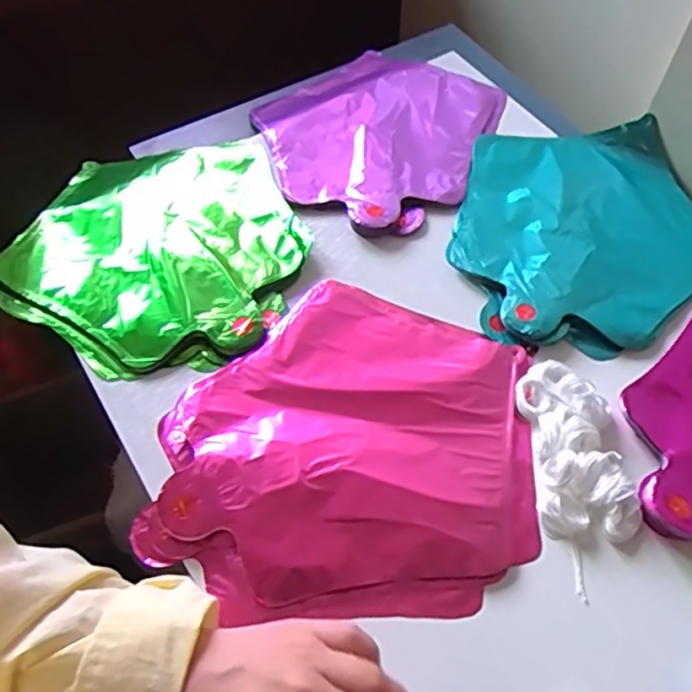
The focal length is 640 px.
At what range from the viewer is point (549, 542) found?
0.414 m

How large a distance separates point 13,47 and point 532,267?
2.323 feet

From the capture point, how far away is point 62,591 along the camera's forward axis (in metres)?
0.345

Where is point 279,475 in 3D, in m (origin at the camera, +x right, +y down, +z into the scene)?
(-0.044, 0.086, 0.425)

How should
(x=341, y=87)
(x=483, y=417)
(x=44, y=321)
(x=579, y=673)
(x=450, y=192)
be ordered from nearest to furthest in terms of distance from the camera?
1. (x=579, y=673)
2. (x=483, y=417)
3. (x=44, y=321)
4. (x=450, y=192)
5. (x=341, y=87)

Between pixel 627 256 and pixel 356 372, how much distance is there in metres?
0.255

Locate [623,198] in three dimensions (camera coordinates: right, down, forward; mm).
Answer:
(253, -134, 583)

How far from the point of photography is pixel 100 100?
3.064 ft

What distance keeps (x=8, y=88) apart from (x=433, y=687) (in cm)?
89.2

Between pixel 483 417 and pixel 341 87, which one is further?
pixel 341 87

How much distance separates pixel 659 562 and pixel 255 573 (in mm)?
258

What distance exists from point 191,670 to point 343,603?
103 mm

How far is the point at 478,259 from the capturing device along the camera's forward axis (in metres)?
0.533

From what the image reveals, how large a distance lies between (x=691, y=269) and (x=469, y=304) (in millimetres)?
192

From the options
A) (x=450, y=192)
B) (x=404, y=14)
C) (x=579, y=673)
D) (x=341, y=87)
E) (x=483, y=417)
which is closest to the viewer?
(x=579, y=673)

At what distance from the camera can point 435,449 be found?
0.445 metres

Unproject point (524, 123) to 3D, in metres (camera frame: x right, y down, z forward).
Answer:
(0.186, -0.232, 0.665)

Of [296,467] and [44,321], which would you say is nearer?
[296,467]

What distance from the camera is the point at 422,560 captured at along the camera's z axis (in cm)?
40.3

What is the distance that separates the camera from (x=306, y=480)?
42.5 centimetres

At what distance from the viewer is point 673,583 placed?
402mm

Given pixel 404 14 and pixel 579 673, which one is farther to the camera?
pixel 404 14

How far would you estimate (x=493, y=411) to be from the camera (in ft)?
1.500
